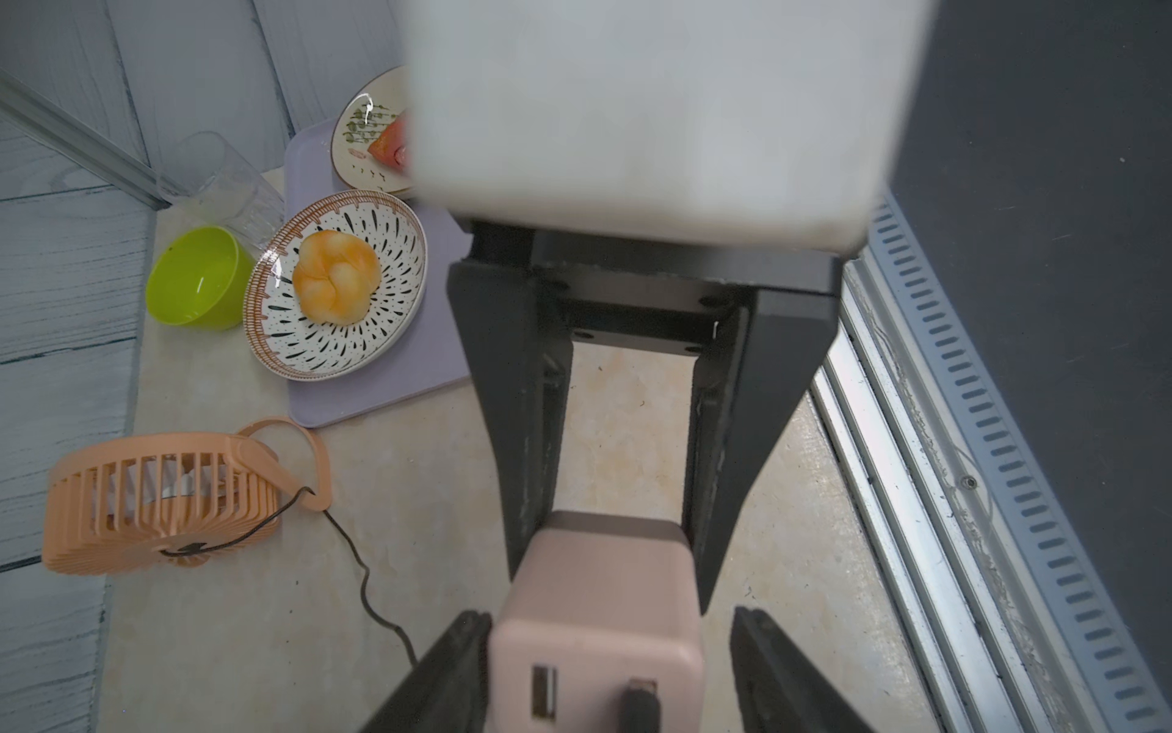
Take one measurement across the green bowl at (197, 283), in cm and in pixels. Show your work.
Physical span ≈ 10.3 cm
Edges: (189, 325), (210, 227)
Span in pixels = √((210 - 189)² + (325 - 227)²) = 100 px
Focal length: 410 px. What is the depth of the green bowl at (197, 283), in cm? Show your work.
Depth = focal length × physical span / span in pixels = 410 × 10.3 / 100 = 42.2 cm
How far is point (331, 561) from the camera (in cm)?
37.2
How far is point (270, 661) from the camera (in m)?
0.357
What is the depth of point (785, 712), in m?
0.066
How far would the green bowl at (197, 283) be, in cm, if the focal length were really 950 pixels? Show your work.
Depth = focal length × physical span / span in pixels = 950 × 10.3 / 100 = 97.8 cm
